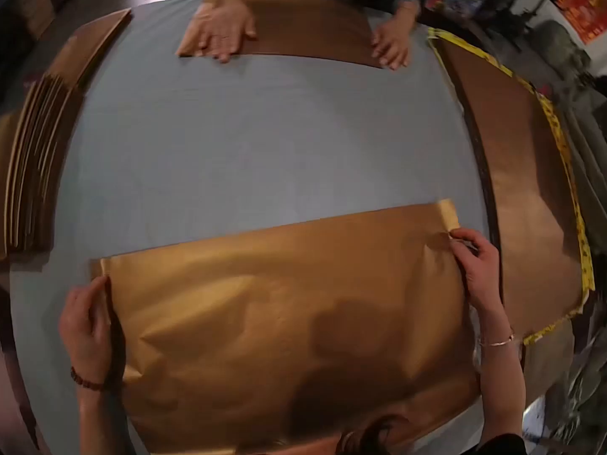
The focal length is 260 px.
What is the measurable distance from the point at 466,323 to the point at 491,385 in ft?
0.356

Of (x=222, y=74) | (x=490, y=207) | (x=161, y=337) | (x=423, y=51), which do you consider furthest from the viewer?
(x=423, y=51)

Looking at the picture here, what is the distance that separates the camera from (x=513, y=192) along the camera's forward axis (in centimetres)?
36.4

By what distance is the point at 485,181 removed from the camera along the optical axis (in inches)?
14.54

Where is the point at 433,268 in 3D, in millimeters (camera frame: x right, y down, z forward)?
(176, 56, 316)

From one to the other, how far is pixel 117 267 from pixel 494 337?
1.623ft

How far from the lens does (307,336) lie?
0.902 feet

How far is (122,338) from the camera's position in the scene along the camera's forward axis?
22.7 cm

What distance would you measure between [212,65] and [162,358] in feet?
1.335

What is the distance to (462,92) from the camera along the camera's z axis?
0.410 metres

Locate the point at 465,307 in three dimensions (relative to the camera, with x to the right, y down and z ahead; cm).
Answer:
(23.3, 11.5, 30.8)

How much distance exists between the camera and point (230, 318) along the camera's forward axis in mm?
266

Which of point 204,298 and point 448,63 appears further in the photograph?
point 448,63

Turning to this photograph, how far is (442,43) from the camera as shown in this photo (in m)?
0.435

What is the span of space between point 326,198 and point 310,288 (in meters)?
0.111

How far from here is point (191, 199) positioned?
29.6 centimetres

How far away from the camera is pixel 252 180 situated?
307mm

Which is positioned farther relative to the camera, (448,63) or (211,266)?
(448,63)

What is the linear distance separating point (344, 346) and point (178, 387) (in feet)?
0.680

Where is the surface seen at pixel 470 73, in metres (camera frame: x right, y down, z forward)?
(0.385, -0.371, 0.437)

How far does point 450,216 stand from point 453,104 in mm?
242

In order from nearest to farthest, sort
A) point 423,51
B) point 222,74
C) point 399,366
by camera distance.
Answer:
point 399,366 → point 222,74 → point 423,51

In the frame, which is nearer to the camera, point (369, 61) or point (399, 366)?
point (399, 366)
